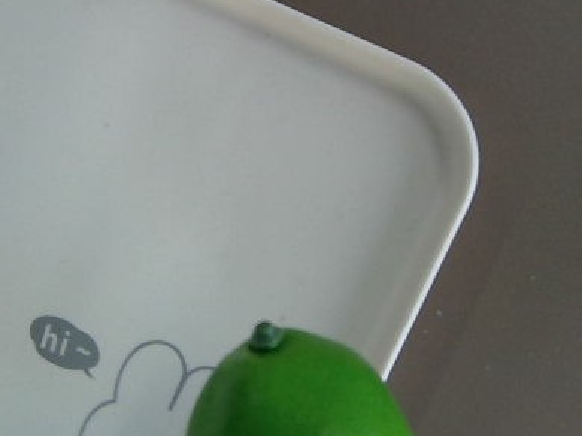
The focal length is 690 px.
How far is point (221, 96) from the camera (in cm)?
24.5
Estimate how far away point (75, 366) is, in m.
0.25
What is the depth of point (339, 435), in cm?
13.2
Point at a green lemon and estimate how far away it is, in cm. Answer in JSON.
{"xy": [296, 427], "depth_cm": 13.3}
